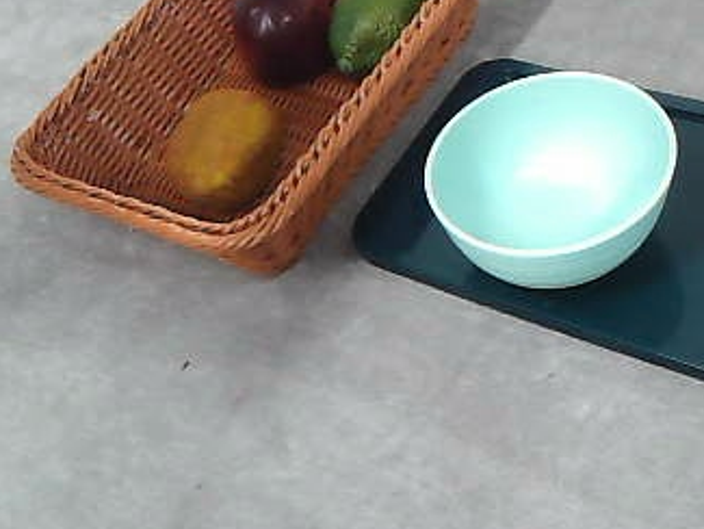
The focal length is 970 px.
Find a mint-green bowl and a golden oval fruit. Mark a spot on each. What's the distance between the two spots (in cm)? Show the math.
Mint-green bowl: at (551, 174), depth ~ 51.4 cm
Golden oval fruit: at (226, 146), depth ~ 53.0 cm
Gap in the image plane ~ 17.5 cm
Depth gap = 53.0 - 51.4 = 1.6 cm
Straight-line distance = sqrt(gap in the image plane**2 + depth gap**2) = sqrt(17.5**2 + 1.6**2) = 17.6 cm
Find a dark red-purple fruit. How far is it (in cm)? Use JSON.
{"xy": [280, 22], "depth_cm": 57.6}
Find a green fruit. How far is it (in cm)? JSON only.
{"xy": [377, 5], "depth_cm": 56.1}
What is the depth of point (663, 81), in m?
0.559
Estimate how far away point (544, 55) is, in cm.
59.4
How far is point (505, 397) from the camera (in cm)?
46.7
